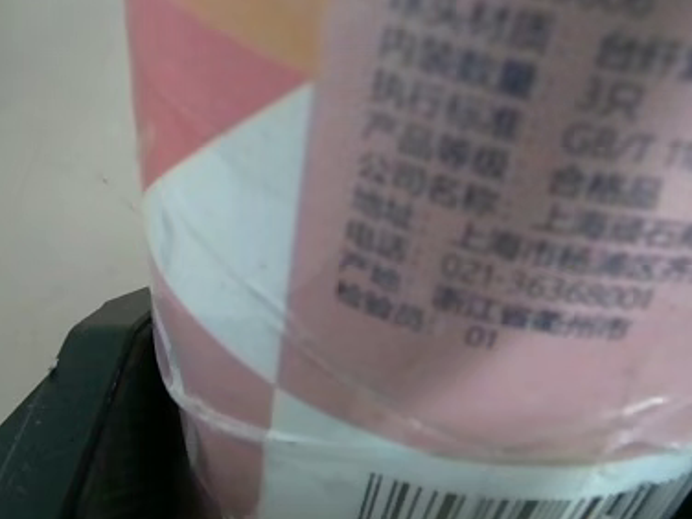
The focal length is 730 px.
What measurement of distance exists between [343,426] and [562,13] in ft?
0.11

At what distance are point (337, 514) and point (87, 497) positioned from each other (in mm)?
20

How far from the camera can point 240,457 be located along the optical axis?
6.1 centimetres

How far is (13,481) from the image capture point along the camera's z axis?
0.06 meters

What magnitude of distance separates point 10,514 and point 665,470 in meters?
0.05

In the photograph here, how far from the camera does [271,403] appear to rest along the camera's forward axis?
56 millimetres

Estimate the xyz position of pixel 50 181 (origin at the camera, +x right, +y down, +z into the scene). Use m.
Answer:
(-0.053, -0.014, 0.129)

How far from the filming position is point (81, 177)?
129mm

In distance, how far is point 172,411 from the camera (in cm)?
7.6

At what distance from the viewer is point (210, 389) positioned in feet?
0.20

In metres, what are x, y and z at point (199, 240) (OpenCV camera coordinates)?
(-0.011, -0.002, 0.055)

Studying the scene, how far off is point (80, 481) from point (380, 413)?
0.085 ft

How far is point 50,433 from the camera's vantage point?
63mm

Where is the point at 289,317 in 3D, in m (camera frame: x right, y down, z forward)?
(-0.004, 0.004, 0.053)

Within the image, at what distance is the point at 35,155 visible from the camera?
5.14 inches

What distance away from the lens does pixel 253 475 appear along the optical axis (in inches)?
2.40
